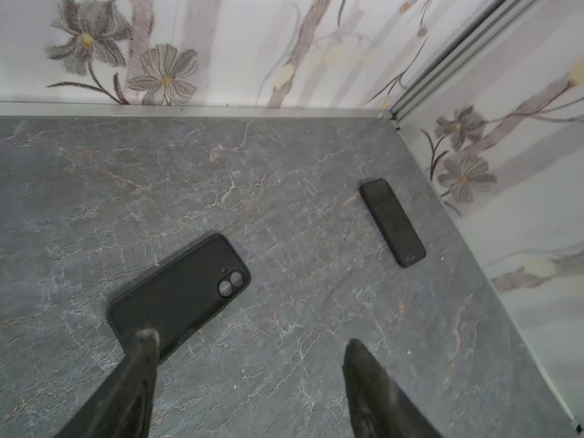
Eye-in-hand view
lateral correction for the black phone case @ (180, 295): Left.
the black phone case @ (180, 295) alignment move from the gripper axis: Left 75mm / down 154mm.
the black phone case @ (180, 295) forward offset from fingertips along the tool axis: 172mm.
